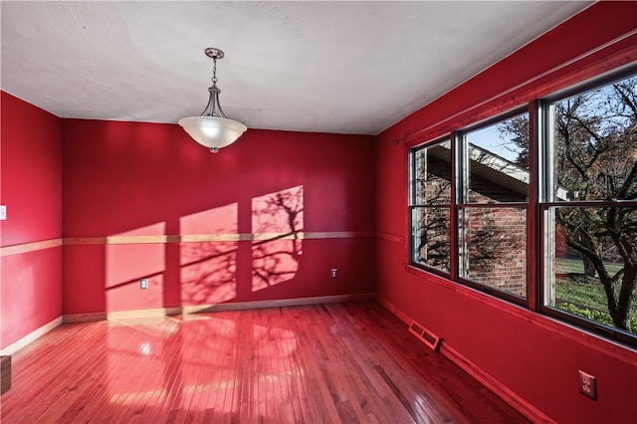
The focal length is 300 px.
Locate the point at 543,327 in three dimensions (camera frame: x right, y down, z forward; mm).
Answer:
(1457, 749, 1940)

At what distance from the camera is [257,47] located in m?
2.11

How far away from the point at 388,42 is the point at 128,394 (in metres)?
3.18

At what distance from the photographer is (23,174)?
3104 millimetres

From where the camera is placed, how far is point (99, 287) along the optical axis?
3797 millimetres

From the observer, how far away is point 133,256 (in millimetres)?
3877

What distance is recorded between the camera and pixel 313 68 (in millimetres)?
2430

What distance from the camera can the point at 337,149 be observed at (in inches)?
179

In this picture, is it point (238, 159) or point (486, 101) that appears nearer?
point (486, 101)

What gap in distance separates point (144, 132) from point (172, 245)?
1.51 meters

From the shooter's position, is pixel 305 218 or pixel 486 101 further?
pixel 305 218

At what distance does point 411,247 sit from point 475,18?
247 cm

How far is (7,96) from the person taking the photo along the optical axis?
2893 millimetres

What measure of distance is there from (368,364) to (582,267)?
176cm

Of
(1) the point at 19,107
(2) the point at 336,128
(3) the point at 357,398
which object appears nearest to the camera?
(3) the point at 357,398

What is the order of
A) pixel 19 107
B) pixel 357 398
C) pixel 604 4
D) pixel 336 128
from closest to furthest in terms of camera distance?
pixel 604 4
pixel 357 398
pixel 19 107
pixel 336 128

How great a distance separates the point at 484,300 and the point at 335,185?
2611 millimetres

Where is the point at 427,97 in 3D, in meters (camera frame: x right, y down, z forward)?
(1.11, -1.18, 3.07)

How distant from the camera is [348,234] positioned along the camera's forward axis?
179 inches

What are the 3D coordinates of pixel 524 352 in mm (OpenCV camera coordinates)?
(1424, 976, 2080)

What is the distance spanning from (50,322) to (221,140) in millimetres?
3255

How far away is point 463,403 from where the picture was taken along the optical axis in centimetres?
214

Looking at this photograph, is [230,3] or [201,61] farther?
[201,61]
